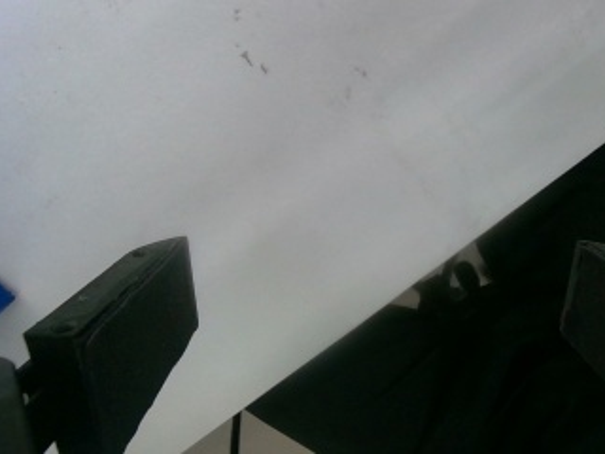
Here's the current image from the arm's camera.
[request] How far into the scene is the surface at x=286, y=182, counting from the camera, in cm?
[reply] 23.3 centimetres from the camera.
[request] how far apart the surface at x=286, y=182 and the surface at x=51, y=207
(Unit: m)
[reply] Just about 0.125 metres.
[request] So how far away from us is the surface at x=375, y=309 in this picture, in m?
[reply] Around 0.257 metres.
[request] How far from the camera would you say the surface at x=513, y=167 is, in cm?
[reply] The camera is 23.9 centimetres from the surface at x=513, y=167.
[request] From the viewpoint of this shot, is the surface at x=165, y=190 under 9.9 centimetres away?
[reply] No.
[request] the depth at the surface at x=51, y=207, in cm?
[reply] About 22.8 centimetres.
